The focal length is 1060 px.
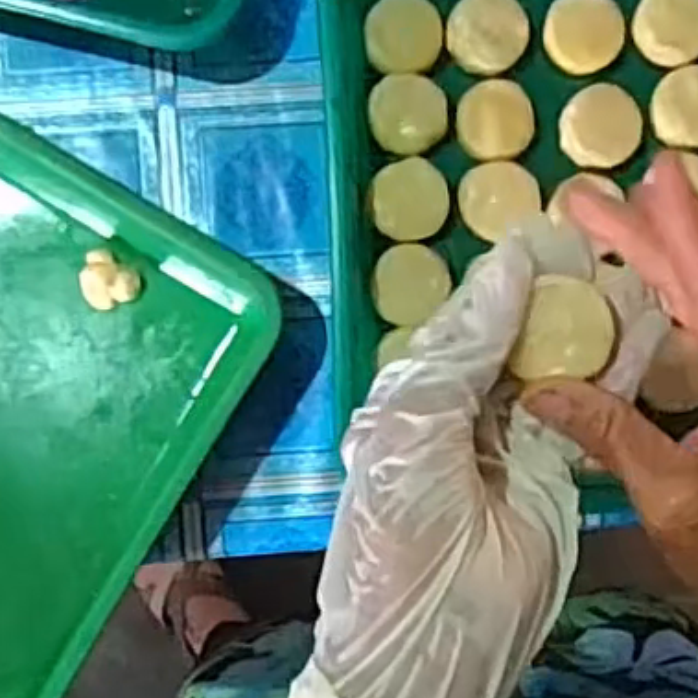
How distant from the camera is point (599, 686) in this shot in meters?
0.569

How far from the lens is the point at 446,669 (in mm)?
322

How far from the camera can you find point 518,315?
1.175ft

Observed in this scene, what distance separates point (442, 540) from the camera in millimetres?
328

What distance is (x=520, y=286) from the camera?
35.9cm

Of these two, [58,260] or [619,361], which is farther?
[58,260]

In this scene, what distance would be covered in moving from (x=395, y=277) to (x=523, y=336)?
0.157 m

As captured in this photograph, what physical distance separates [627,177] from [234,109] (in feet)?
0.659

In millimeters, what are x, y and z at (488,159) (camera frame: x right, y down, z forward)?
(69, -93, 522)

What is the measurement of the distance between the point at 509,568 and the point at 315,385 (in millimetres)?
214

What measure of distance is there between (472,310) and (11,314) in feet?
0.903

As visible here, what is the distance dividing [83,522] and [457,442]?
261 mm

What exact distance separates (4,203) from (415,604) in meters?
0.320

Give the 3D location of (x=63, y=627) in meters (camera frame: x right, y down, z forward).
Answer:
(-0.141, 0.138, 0.527)

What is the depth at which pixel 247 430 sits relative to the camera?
0.534 m

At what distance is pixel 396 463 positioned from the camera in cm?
33.8

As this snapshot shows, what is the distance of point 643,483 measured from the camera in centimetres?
34.3

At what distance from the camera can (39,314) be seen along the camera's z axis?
0.537 m

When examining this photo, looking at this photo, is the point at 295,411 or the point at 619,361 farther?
the point at 295,411

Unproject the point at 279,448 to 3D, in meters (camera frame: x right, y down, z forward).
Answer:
(-0.035, 0.050, 0.535)
